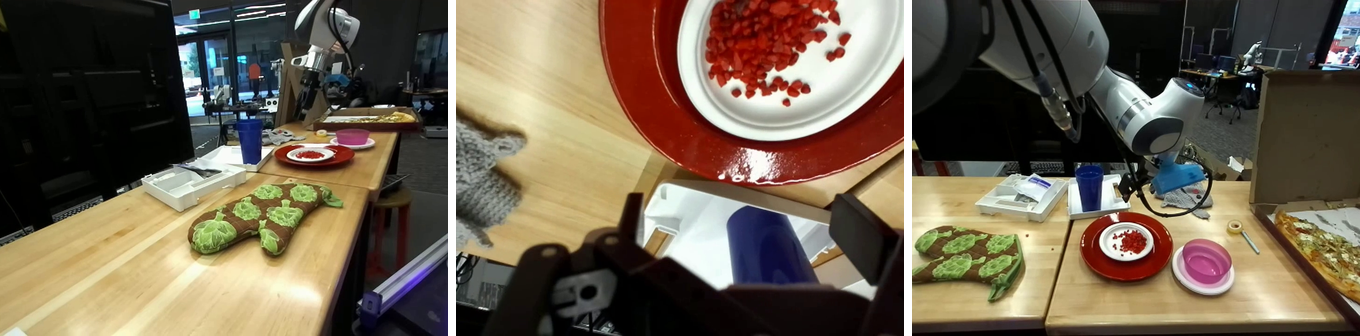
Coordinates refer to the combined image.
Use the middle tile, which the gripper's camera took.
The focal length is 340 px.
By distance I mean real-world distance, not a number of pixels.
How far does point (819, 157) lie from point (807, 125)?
3.6cm

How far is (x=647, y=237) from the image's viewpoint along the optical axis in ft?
1.223

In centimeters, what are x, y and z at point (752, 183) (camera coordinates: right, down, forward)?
(6.4, 1.4, 30.2)

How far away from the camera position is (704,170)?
0.945 ft

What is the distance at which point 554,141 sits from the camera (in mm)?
285

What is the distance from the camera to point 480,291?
75.43 inches

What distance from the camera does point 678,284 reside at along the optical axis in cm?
8.6

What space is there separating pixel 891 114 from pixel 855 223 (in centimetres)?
16.8

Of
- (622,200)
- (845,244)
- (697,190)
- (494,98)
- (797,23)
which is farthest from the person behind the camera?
(622,200)

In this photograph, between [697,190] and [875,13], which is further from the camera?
[697,190]

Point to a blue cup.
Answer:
[766,252]

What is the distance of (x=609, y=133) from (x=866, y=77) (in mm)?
200

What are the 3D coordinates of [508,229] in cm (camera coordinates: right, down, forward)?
(-18.1, 6.5, 35.9)

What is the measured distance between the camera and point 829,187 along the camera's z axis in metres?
0.348

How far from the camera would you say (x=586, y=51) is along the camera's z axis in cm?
23.6

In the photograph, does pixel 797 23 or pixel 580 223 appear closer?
pixel 797 23

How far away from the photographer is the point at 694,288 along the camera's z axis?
0.279 ft

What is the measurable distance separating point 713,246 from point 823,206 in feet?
0.417
